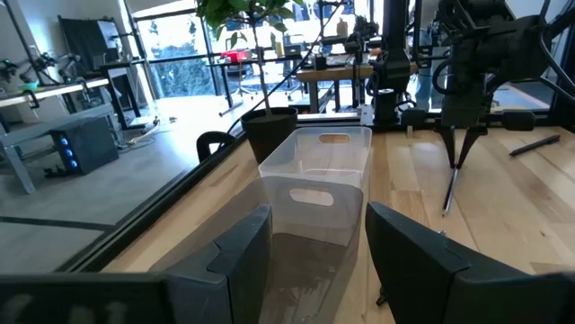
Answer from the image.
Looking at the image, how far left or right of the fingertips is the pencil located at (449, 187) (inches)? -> Right by 9.3 in.
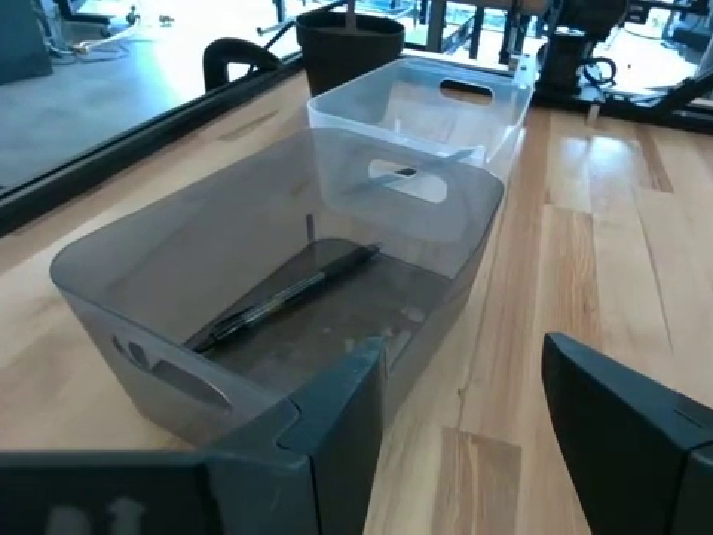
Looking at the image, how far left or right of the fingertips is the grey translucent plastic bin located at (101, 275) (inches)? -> Left by 5.9 in.
